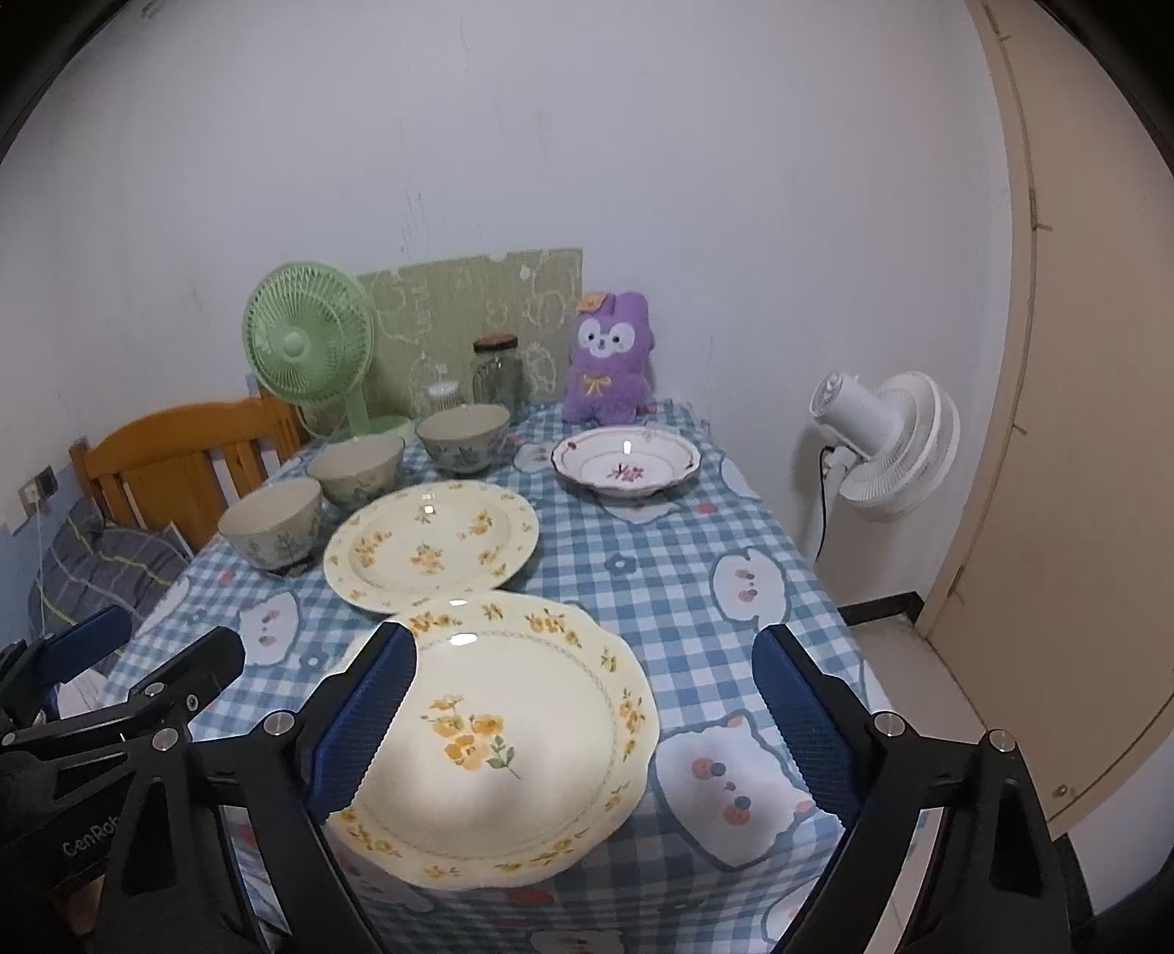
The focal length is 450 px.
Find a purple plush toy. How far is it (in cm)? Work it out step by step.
Location: (613, 343)
Endpoints: (570, 355), (648, 360)
Apparent size = sqrt((648 - 570)^2 + (360 - 355)^2) = 78 px
Actual size: about 12.2 cm
Distance from the camera = focal length * actual size / apparent size = 450 * 12.2 / 78 = 70.4 cm
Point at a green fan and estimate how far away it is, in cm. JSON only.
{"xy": [307, 329], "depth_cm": 48.0}
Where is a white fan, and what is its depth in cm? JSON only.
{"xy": [894, 435], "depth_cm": 62.4}
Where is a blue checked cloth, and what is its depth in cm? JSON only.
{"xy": [687, 574], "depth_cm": 38.4}
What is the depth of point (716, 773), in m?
0.23
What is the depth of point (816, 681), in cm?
8.1
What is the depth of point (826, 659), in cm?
28.7
